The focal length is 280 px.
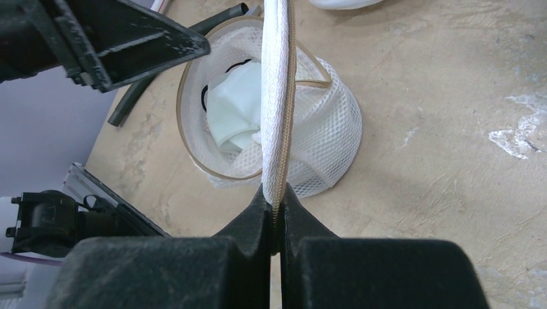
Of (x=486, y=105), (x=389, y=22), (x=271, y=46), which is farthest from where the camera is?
(x=389, y=22)

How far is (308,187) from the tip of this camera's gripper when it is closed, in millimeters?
155

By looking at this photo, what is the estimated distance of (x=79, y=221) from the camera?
1.430 ft

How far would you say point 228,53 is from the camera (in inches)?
10.82

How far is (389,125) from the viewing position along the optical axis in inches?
11.72

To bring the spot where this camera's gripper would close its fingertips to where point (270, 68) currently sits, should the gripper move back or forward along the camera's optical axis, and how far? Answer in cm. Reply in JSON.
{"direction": "back", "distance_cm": 4.4}

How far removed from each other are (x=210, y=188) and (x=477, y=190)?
325 millimetres

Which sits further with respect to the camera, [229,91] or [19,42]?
[229,91]

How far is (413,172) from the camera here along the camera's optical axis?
27.3 centimetres

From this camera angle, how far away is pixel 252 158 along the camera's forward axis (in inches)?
9.96

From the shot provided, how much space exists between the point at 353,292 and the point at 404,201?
0.267 m

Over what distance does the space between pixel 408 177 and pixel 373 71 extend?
132 mm

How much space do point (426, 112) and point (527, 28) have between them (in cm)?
11.0

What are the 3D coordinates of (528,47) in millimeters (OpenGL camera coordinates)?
(224, 101, -249)

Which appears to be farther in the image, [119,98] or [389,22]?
[119,98]

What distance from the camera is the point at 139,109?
59.2 cm

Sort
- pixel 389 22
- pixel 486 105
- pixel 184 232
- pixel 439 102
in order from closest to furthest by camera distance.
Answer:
pixel 486 105
pixel 439 102
pixel 389 22
pixel 184 232

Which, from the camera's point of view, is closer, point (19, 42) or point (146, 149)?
point (19, 42)

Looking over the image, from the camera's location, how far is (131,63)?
0.203 metres

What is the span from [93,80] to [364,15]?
31.2 cm

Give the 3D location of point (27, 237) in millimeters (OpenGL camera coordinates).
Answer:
(-332, -104, -365)

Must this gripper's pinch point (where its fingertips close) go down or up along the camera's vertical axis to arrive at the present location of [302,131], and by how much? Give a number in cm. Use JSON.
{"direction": "up", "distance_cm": 4.0}

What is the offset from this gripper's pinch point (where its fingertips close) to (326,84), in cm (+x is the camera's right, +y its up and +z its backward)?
(4.5, 8.4, -10.6)

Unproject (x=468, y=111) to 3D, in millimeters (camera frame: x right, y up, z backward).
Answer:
(179, 45, -261)

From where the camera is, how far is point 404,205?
0.270 m

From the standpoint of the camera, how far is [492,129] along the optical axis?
247mm

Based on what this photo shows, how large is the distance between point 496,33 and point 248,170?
27.1 cm
